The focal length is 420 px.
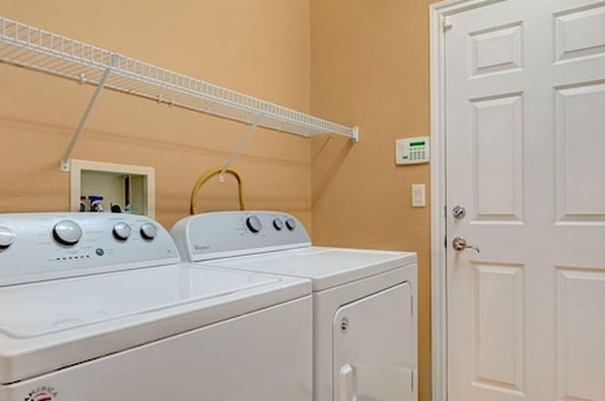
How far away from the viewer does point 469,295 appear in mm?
2058

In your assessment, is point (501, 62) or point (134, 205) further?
point (501, 62)

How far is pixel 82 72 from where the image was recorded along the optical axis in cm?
143

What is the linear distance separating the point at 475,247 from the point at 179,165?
4.69ft

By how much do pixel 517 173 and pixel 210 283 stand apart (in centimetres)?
157

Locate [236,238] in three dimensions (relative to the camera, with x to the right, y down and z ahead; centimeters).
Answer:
(-25, 15, 163)

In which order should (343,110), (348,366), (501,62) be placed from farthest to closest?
(343,110)
(501,62)
(348,366)

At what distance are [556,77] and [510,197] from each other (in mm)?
558

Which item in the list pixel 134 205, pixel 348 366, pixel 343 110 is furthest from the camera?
pixel 343 110

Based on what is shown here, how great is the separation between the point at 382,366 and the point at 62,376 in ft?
3.37

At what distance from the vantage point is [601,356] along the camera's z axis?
1.76m

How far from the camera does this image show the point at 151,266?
1293mm

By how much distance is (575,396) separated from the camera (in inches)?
71.0

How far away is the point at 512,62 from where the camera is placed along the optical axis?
198 centimetres

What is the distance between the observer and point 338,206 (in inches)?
96.8

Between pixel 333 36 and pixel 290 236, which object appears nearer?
pixel 290 236

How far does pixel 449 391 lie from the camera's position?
209 cm

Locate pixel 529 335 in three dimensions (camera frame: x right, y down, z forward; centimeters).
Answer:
(103, 62, 191)

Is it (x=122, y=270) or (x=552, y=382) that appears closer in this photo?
(x=122, y=270)

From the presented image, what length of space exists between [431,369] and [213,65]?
1.82 m

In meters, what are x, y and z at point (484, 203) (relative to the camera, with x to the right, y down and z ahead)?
(0.87, 0.01, 2.03)

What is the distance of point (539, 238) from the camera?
1894mm

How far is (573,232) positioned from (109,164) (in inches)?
75.0
